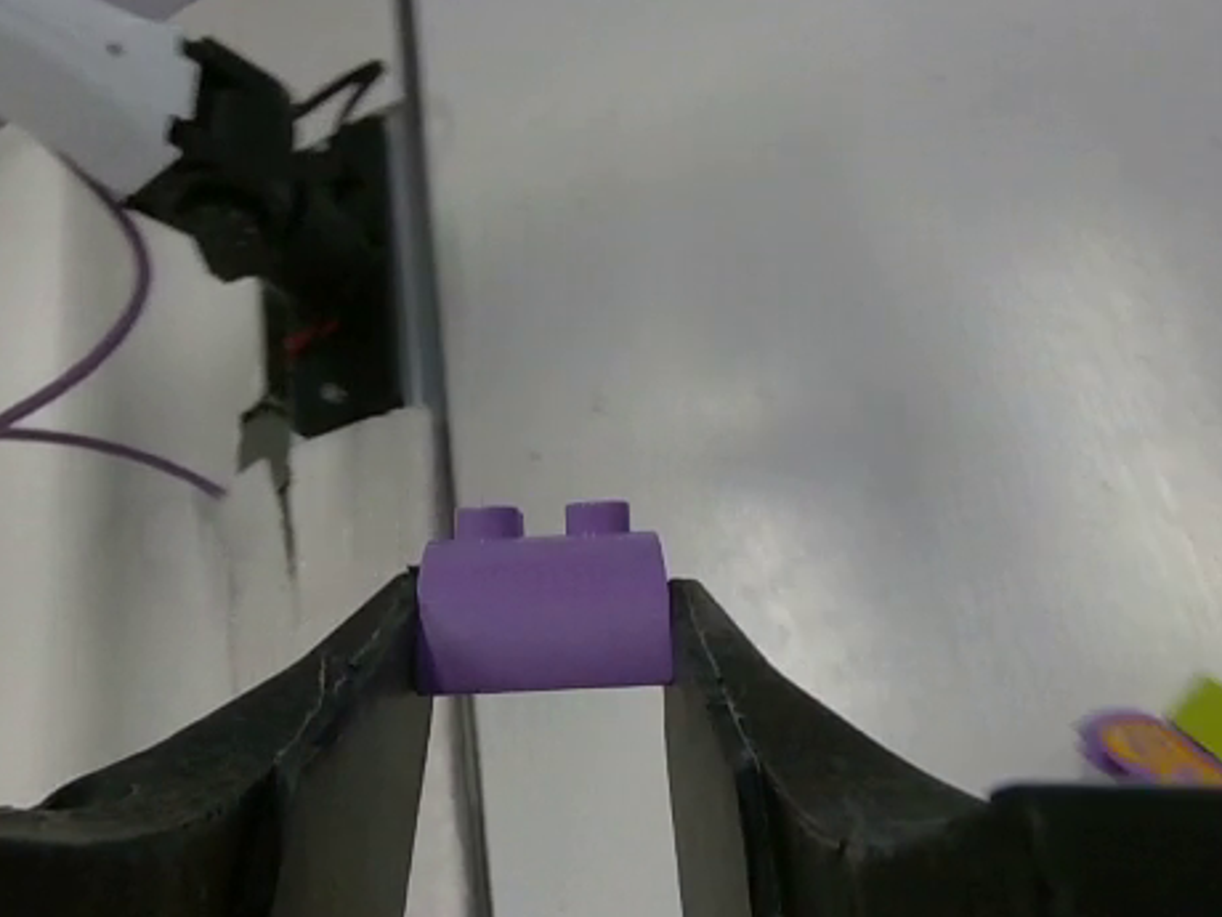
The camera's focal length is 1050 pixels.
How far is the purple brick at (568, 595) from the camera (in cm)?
12.9
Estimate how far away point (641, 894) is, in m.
0.416
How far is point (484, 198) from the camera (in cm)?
58.0
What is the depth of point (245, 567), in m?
0.581
